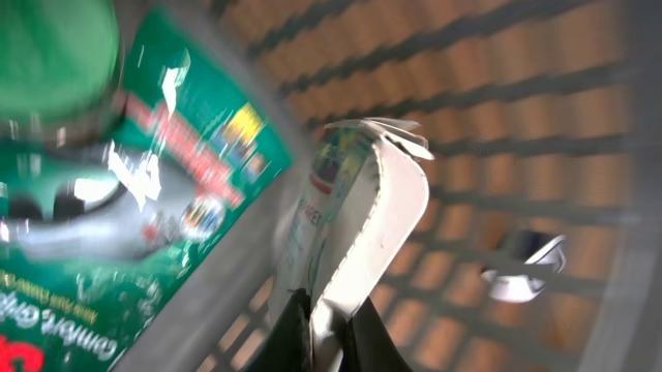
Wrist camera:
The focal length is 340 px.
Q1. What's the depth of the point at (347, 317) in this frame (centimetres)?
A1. Approximately 7.8cm.

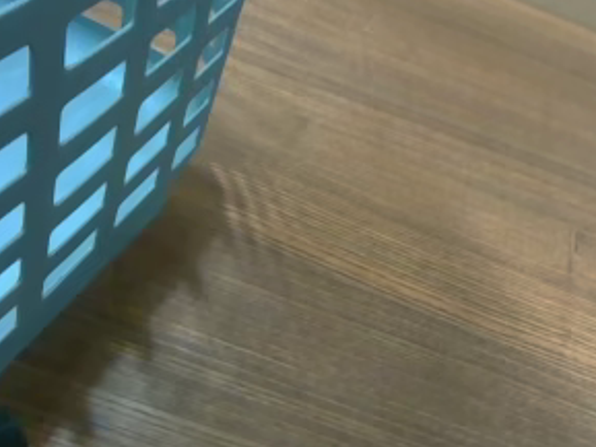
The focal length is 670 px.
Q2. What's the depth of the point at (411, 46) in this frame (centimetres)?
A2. Approximately 46.1cm.

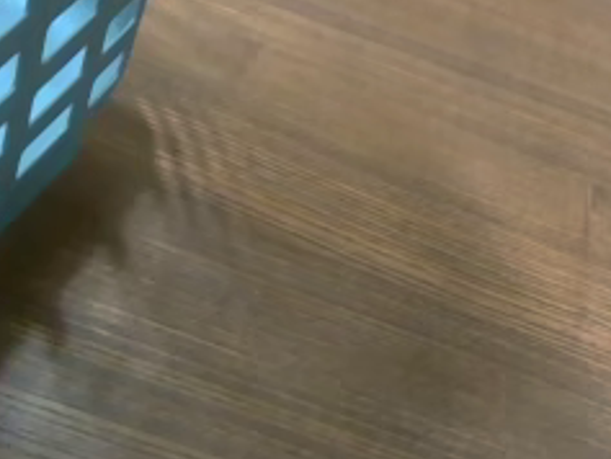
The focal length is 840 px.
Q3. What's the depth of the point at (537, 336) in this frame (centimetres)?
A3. Approximately 30.7cm.

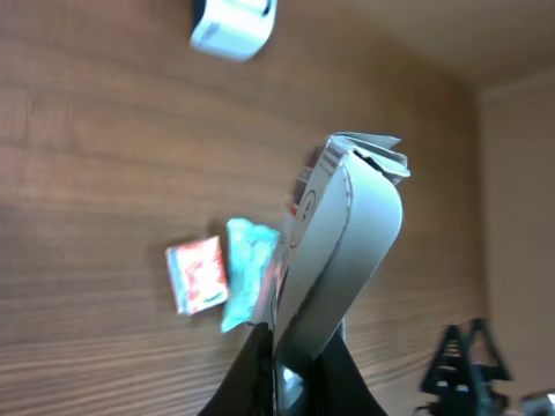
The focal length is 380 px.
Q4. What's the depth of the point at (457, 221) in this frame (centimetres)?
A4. Approximately 83.4cm.

